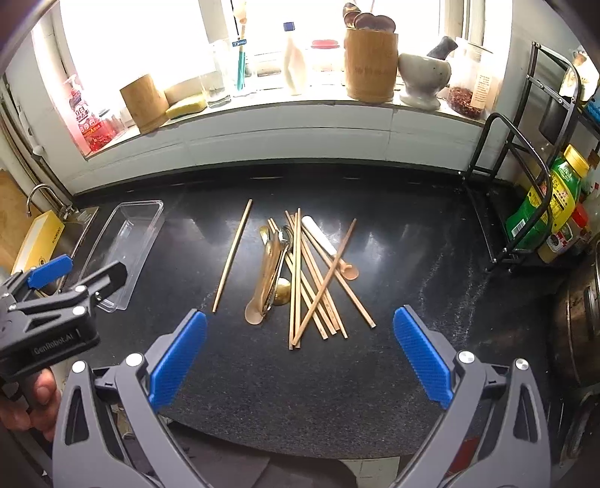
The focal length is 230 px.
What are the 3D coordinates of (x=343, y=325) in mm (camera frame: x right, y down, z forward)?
(61, 115, 317)

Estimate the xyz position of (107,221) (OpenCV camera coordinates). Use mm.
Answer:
(-512, -64, 445)

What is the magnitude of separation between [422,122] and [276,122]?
0.931 feet

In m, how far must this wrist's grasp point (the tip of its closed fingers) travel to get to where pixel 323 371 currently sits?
0.208

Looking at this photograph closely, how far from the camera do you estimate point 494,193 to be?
15.17 inches

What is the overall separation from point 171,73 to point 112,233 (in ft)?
1.428

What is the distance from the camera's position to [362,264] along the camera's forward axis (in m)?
0.368

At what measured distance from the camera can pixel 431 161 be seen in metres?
0.418

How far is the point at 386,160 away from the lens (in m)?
0.443

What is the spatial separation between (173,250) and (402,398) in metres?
0.487

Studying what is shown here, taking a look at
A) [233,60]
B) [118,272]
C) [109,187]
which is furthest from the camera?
[109,187]

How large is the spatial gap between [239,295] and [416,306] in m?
0.283

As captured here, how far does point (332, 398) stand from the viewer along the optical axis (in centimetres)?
26.1

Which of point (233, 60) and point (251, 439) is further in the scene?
point (233, 60)

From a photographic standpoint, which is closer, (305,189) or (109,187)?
(305,189)

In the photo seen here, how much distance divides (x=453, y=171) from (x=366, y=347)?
41.8 cm

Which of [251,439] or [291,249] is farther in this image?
[291,249]

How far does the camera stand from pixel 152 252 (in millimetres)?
428

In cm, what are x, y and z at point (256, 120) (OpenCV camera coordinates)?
(-8.9, -24.8, 40.2)

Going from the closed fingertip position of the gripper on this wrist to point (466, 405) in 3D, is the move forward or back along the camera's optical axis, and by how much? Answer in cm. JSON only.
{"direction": "back", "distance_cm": 8.7}

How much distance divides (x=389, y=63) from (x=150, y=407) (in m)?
0.457

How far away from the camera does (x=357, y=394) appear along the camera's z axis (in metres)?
0.260

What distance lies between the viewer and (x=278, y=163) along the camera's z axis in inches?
18.65

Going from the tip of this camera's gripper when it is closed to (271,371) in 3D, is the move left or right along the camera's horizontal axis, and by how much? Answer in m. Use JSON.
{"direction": "left", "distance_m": 0.044}

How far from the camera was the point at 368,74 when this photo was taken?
0.293 metres

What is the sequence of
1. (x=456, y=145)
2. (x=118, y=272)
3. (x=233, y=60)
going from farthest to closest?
(x=456, y=145) > (x=233, y=60) > (x=118, y=272)

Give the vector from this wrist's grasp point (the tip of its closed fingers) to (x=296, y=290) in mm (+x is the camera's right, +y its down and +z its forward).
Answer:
(-9, 30, 215)
